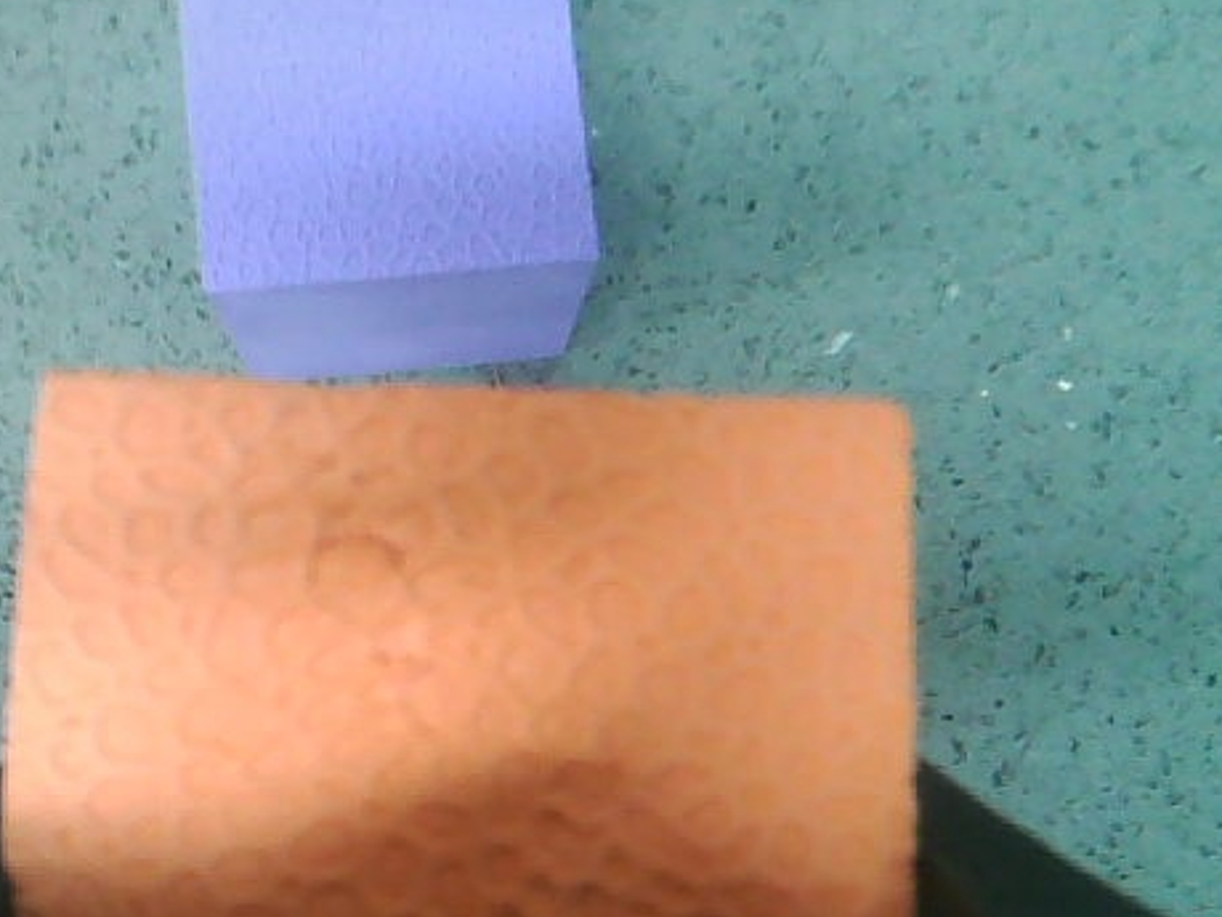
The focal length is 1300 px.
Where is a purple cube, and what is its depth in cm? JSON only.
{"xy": [381, 75], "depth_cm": 20.0}
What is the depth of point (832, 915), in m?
0.085
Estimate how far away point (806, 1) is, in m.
0.267
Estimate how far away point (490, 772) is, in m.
0.085
